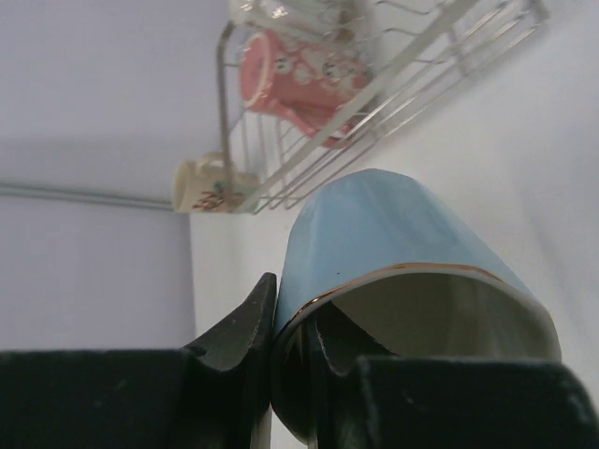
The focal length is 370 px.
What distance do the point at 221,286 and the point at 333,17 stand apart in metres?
0.563

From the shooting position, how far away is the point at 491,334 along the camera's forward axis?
13.3cm

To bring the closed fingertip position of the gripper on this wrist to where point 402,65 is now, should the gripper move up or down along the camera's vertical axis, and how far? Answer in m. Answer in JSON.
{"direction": "up", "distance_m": 0.143}

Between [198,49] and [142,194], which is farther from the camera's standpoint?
[142,194]

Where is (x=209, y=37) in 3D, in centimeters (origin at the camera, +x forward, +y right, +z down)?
(60.6, -15.0, -31.6)

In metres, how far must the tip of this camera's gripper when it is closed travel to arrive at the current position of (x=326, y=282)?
0.053

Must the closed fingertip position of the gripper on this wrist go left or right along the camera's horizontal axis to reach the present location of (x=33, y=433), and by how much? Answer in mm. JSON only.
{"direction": "left", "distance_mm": 18}

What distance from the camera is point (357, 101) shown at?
330 millimetres

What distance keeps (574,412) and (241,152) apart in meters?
0.760

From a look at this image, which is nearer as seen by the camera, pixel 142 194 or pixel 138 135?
pixel 138 135

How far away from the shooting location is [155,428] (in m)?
0.030

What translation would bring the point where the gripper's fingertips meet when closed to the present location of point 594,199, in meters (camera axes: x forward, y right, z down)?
(0.096, 0.203, -0.039)

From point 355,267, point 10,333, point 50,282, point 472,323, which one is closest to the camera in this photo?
point 355,267

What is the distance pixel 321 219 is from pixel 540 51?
10.62 inches

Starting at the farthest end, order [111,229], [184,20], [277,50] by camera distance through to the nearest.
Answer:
[111,229] > [184,20] > [277,50]

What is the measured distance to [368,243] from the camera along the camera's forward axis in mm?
105

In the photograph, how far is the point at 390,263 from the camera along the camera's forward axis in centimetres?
9.4

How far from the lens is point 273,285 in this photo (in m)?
0.124

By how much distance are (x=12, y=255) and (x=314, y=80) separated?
836 millimetres

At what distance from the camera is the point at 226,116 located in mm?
561

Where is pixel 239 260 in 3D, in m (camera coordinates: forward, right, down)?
(0.728, -0.119, 0.065)

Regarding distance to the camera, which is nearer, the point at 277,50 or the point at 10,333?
the point at 277,50

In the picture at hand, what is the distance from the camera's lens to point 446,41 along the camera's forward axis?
1.159ft

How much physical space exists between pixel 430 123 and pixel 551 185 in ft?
0.434

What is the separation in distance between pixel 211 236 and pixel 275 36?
58.2 cm

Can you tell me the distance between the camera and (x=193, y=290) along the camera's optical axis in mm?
1028

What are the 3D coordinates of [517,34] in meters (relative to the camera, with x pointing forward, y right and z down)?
(0.297, 0.178, -0.159)
